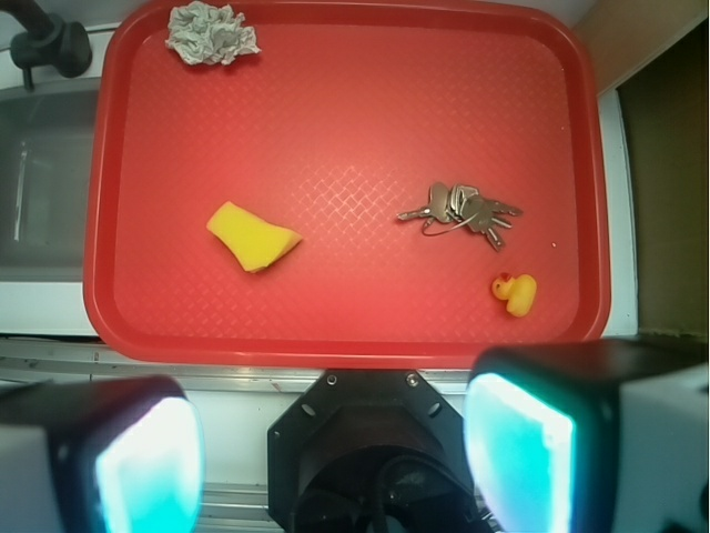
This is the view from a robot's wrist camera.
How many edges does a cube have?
A cube has twelve edges.
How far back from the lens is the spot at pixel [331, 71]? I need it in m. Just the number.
0.301
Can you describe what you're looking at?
I'm looking down at a red tray holding a crumpled ball of paper, a yellow spongy piece, a bunch of keys and a small rubber duck, with a grey sink to the left and gripper parts along the bottom.
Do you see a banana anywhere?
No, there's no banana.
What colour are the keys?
The keys are silver.
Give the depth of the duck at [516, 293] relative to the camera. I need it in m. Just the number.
0.266
